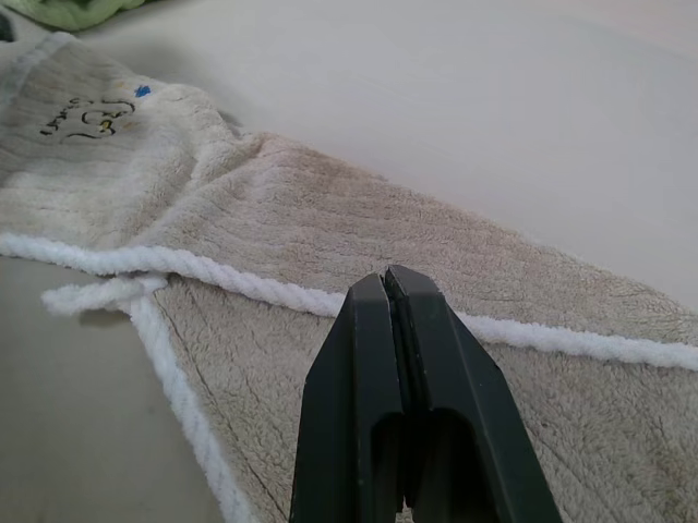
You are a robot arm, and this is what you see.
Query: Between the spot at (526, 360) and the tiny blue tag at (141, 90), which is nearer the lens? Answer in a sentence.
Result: The spot at (526, 360) is closer.
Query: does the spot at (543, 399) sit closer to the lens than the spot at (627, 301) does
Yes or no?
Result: Yes.
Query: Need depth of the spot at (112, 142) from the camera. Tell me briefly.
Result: About 9.2in.
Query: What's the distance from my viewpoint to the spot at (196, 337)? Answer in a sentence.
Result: Its depth is about 5.6in.
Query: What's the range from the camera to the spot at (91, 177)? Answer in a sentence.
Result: It's 8.4in away.
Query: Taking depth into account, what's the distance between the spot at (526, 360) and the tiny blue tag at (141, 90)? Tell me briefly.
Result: Just about 10.7in.
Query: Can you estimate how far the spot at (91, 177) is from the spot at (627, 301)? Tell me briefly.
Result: Best guess: 9.5in.
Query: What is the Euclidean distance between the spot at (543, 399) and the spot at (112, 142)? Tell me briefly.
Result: Around 9.5in.
